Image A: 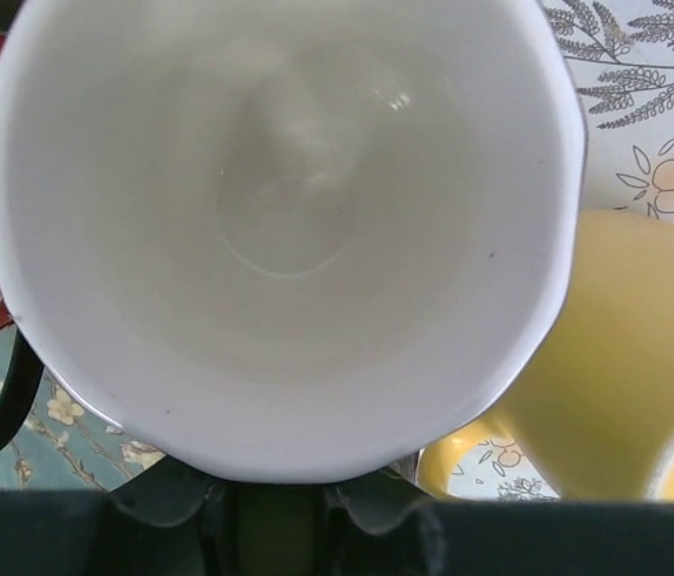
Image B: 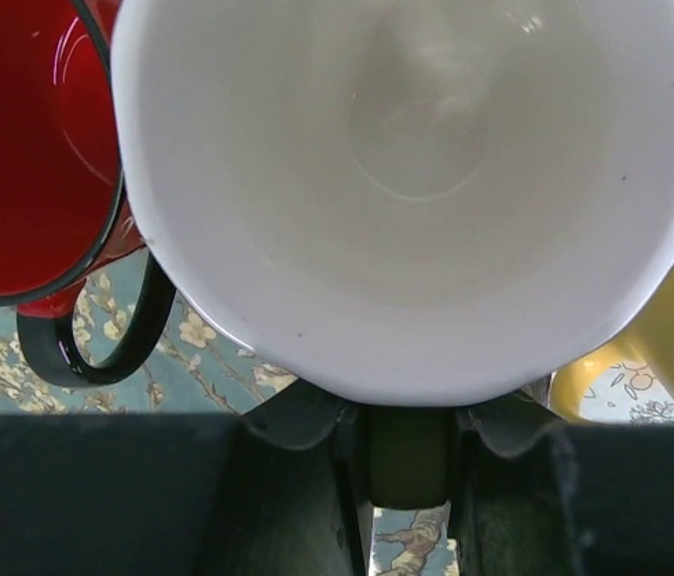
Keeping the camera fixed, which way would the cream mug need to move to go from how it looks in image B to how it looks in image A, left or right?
left
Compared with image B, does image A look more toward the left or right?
right
